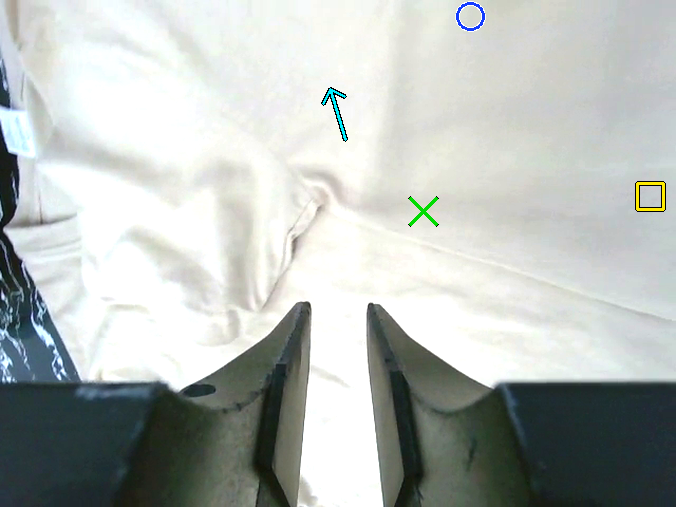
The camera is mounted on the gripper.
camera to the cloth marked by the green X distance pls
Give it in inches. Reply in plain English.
Seen from the camera, the cloth marked by the green X lies at a depth of 7.5 inches.

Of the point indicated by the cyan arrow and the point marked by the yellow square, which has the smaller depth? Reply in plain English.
Between the point indicated by the cyan arrow and the point marked by the yellow square, the lens is nearest to the point marked by the yellow square.

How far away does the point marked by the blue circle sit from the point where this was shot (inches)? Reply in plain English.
The point marked by the blue circle lies at roughly 6.3 inches from the camera.

